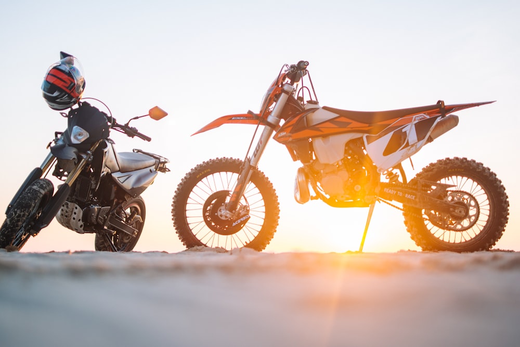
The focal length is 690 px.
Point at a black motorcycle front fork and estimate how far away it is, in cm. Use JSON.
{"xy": [60, 192], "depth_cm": 396.2}
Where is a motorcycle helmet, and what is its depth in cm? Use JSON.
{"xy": [63, 82], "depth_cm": 421.9}
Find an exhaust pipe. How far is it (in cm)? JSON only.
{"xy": [443, 126], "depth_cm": 423.7}
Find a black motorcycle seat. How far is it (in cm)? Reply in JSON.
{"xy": [380, 114], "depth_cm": 429.9}
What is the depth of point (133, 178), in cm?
477.5
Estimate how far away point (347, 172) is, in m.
4.255
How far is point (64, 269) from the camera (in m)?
2.370
